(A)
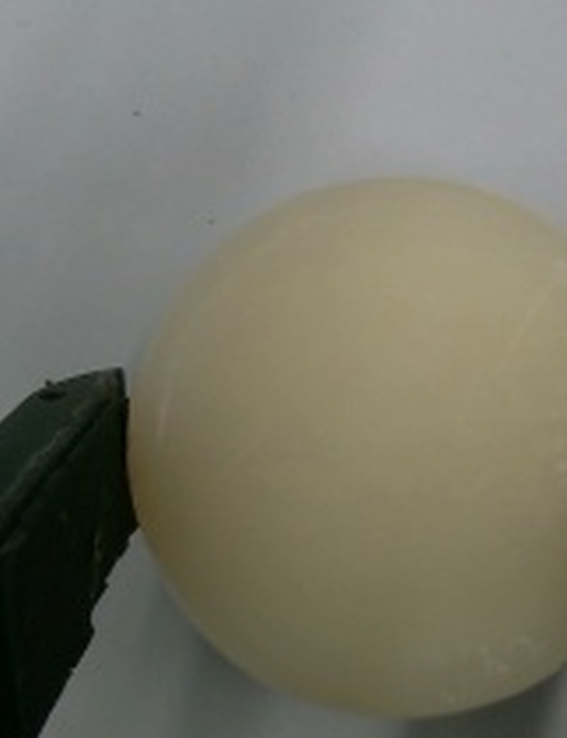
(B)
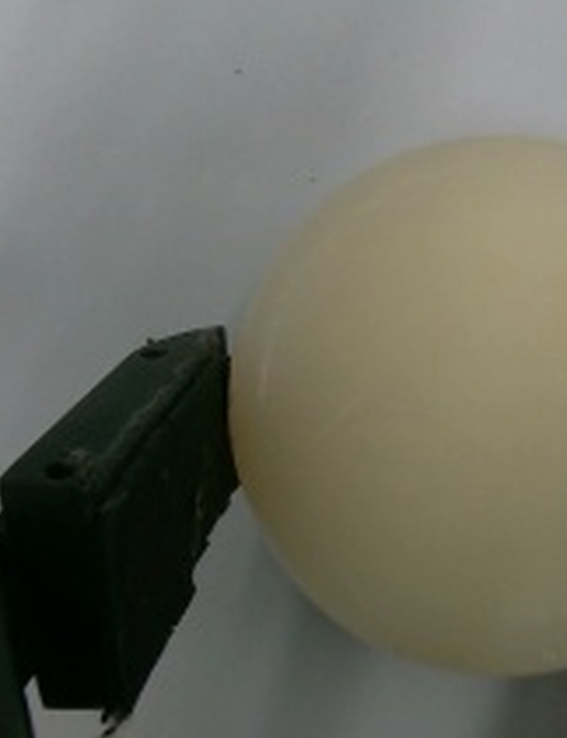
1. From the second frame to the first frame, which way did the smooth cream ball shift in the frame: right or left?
Left.
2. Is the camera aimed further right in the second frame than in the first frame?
No.
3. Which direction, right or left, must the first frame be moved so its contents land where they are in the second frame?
Right.
